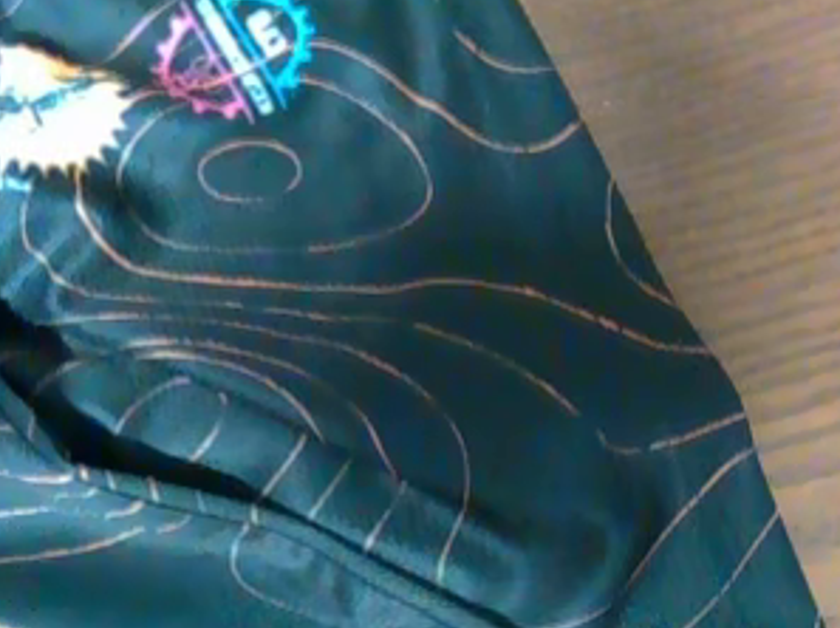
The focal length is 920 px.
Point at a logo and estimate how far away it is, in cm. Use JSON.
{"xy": [236, 49], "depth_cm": 23.0}
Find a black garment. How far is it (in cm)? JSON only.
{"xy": [304, 439], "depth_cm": 21.6}
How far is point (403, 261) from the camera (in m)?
0.22
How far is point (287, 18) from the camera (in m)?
0.23
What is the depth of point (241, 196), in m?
0.23
